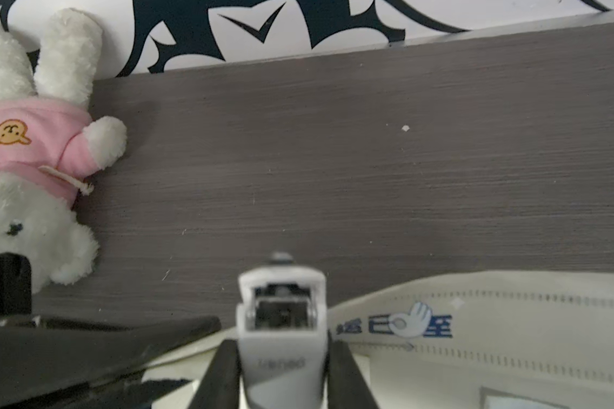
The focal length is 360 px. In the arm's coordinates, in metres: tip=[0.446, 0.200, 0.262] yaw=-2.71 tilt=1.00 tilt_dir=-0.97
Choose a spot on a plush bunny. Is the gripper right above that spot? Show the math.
Plush bunny: at (37, 142)
Spot straight below the gripper: (296, 358)
Gap right in the image: about -0.330 m
Gap up in the image: about 0.198 m
Image right, in the arm's axes = (cos(yaw), sin(yaw)) = (cos(-2.71), sin(-2.71)) = (-0.908, -0.418)
Image up, in the arm's axes = (-sin(yaw), cos(yaw)) = (0.418, -0.908)
Move = gap right * image right + gap up * image up = -0.330 * (-0.908, -0.418) + 0.198 * (0.418, -0.908) = (0.382, -0.042) m
Goal = tip + move = (0.446, 0.200) + (0.382, -0.042) = (0.828, 0.158) m
Length of the move = sqrt(0.382^2 + (-0.042)^2) = 0.384 m
Lined up (within 0.02 m)? 0.384 >= 0.02, so no
